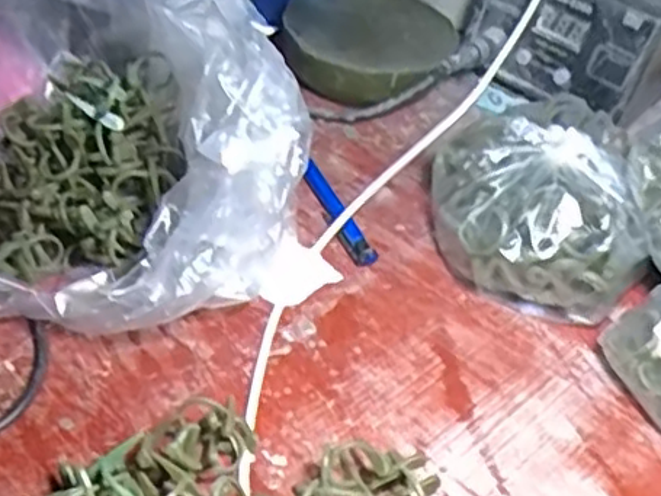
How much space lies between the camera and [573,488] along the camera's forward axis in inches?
14.14

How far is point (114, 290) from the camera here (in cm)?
34.7

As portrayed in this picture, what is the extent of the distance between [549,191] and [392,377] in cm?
11.7

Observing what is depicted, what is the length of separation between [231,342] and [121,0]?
179mm

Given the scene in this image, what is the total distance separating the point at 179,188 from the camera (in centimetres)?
35.3

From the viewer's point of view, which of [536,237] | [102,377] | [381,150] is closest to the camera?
[102,377]

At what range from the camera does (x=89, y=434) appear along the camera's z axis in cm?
33.7

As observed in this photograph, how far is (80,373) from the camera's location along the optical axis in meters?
0.355

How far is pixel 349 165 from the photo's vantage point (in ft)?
1.614

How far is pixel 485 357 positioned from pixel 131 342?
17.0cm

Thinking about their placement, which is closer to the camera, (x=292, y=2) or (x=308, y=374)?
(x=308, y=374)

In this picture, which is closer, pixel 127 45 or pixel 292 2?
pixel 127 45

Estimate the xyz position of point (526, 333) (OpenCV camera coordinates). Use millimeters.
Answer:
(98, 43, 421)

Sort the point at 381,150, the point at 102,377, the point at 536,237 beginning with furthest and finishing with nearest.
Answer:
the point at 381,150 → the point at 536,237 → the point at 102,377

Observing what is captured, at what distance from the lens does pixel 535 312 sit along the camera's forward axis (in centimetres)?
43.0

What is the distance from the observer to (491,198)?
0.422 metres

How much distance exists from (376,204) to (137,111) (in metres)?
0.144

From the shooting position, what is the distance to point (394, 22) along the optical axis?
21.80 inches

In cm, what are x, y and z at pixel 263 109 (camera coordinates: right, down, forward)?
(-2.7, -5.5, 32.8)

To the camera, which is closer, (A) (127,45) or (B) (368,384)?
(B) (368,384)

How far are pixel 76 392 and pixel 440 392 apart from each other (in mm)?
167

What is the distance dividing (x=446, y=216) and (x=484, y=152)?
39 mm

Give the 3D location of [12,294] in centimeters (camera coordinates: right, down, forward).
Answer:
(-14.5, 2.1, 36.0)
